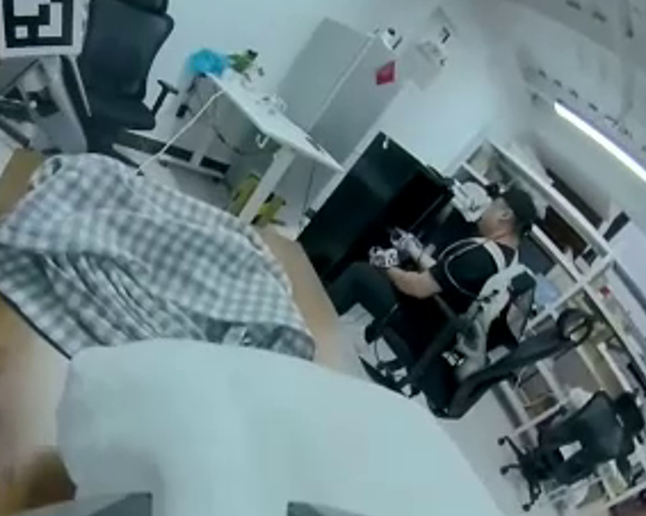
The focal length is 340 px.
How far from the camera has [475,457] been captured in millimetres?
2111

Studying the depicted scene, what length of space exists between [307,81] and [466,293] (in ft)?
5.222

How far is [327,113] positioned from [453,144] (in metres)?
1.727

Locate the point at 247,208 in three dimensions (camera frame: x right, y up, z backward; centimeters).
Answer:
(-38.2, 26.2, -180.0)

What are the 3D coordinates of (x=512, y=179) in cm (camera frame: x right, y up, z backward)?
(201.2, 85.9, -369.6)

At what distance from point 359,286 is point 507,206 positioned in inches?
28.07

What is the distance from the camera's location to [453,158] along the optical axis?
11.387ft

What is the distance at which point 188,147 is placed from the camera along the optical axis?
7.315ft

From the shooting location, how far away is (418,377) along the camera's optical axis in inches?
58.50

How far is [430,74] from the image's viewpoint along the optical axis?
2.677 metres

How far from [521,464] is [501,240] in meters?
1.971

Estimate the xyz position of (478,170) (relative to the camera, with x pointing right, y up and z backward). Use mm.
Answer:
(1588, 906, -3610)

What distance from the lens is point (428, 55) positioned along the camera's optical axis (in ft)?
8.374

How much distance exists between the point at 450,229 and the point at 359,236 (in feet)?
2.874

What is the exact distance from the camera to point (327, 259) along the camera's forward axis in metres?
1.906

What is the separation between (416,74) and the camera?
2.626 meters

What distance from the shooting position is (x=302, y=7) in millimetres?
2043
